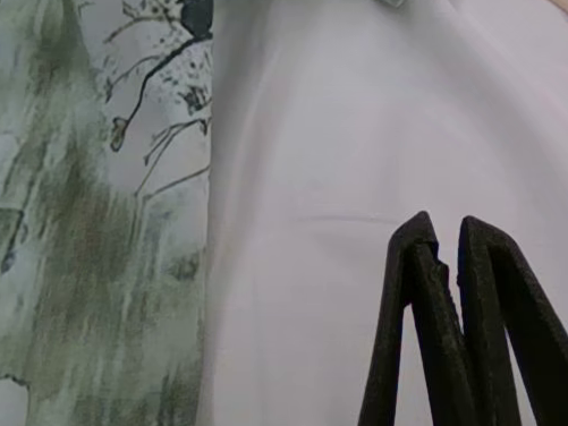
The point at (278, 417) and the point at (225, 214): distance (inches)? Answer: about 2.6 in
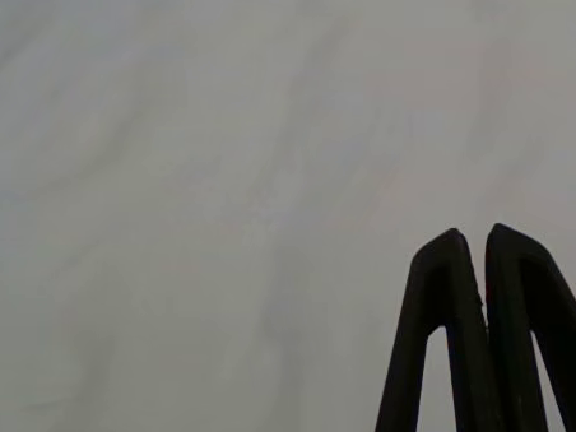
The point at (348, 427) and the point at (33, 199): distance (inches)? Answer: about 6.1 in
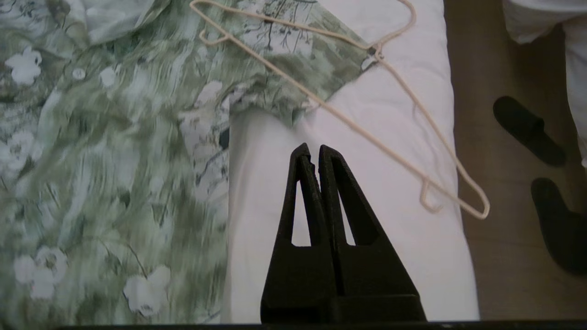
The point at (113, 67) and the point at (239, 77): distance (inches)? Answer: about 5.8 in
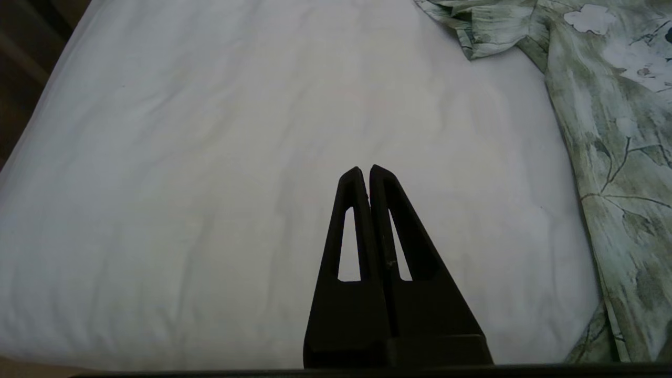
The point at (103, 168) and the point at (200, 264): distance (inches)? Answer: about 5.8 in
